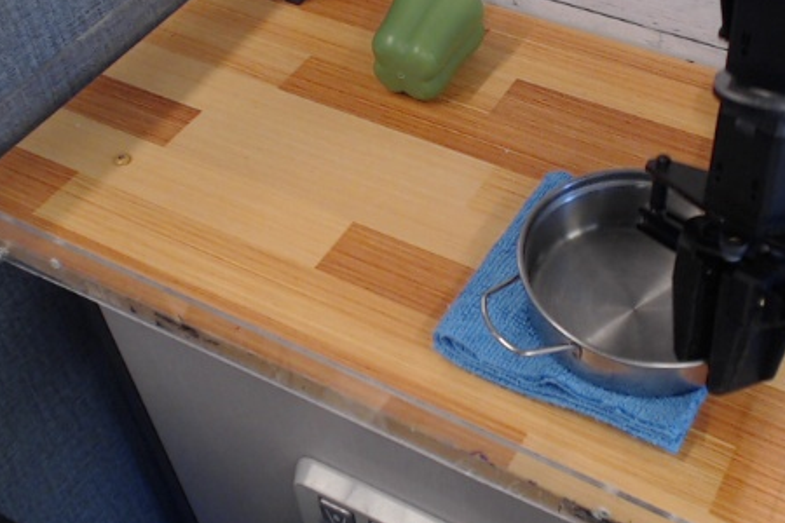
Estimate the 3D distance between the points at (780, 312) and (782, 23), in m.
0.10
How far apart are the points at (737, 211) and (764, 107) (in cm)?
4.2
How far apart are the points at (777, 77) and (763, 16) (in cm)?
1.9
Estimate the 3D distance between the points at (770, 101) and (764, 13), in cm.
2.7
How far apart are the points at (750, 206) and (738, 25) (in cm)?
5.9
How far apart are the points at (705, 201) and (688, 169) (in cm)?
2.8
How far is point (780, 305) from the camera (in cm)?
34.8
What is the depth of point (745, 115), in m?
0.34
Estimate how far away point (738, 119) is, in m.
0.34
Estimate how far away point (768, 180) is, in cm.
33.5
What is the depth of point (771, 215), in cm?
34.1
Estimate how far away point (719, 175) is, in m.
0.35
